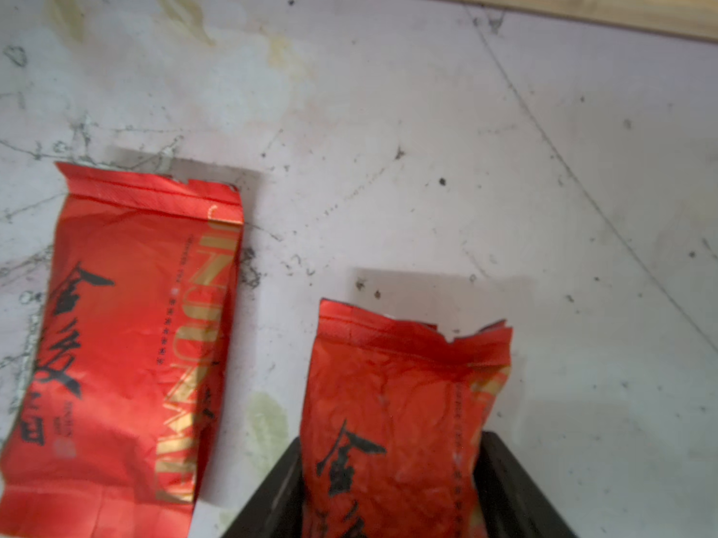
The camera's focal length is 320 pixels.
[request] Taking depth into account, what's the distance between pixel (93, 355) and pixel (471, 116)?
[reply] 0.130 metres
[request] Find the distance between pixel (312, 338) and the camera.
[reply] 0.111 metres
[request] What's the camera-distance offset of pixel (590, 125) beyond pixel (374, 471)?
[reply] 0.026 metres
